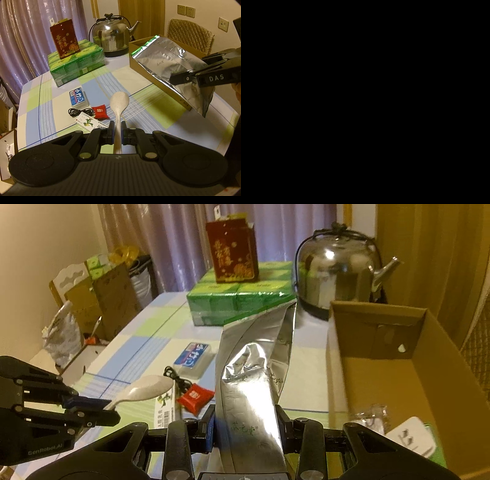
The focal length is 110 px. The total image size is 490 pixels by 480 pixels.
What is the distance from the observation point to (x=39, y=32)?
94.0cm

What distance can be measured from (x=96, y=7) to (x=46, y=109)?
0.95 meters

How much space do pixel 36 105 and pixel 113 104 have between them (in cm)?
43.7

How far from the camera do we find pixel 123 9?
603 mm

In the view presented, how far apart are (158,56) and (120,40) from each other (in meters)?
0.46

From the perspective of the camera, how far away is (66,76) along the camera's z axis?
0.46m

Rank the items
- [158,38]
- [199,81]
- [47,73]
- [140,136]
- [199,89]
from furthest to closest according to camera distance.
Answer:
[47,73] > [158,38] > [199,89] > [199,81] > [140,136]

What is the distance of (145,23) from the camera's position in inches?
29.98

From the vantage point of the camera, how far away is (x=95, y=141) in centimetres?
7.8

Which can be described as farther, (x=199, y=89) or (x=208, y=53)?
(x=208, y=53)

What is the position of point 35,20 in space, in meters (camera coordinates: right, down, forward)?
(-0.976, -0.886, 0.820)

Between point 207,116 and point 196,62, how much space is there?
26.1 centimetres

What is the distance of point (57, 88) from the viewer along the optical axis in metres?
0.47

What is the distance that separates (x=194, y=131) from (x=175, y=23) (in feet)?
2.90

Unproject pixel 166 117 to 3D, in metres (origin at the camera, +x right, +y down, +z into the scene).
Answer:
(0.148, 0.067, 0.326)

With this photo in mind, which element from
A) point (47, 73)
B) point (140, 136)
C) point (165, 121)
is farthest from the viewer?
point (47, 73)

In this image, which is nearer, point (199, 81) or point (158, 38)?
point (199, 81)

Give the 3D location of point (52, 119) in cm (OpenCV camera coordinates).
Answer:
(-24.2, 8.4, 35.6)

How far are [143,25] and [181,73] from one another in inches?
31.96

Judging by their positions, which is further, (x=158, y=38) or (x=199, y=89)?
(x=158, y=38)

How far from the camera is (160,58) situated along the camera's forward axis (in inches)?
7.77

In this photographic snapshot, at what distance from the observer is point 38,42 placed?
1001 mm

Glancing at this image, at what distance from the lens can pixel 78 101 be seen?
363 mm
